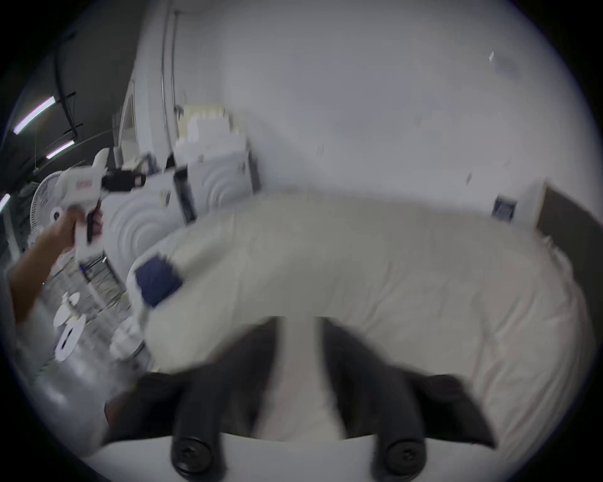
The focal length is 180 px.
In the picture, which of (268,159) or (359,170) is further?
(268,159)

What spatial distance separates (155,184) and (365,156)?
1.255 metres

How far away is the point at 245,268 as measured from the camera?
0.503 meters

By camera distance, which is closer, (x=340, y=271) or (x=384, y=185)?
(x=340, y=271)

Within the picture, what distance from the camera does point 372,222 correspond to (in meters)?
0.671

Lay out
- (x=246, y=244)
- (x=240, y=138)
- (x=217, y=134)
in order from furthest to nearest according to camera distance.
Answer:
(x=240, y=138), (x=217, y=134), (x=246, y=244)

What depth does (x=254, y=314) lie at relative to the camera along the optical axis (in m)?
0.360

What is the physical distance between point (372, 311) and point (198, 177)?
1.185m

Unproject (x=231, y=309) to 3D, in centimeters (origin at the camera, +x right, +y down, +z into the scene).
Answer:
(-16.3, 15.9, 37.5)

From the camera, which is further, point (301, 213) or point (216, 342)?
point (301, 213)

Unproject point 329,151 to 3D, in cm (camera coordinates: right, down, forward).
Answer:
(18.5, -59.5, 108.2)

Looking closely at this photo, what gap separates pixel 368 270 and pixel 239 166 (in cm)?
123.7

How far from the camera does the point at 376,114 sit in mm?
810

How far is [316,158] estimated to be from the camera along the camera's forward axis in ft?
3.801

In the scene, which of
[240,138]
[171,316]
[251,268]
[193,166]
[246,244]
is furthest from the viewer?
[240,138]

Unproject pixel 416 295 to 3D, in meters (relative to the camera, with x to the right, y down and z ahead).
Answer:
(0.264, 0.124, 0.343)

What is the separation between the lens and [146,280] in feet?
1.223

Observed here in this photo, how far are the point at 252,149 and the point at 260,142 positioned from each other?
0.116 meters

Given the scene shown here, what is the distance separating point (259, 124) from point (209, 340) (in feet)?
4.979

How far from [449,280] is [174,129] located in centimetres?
235.7

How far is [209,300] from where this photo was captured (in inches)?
15.81

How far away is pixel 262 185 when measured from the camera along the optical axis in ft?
5.048

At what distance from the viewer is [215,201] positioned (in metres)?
1.145
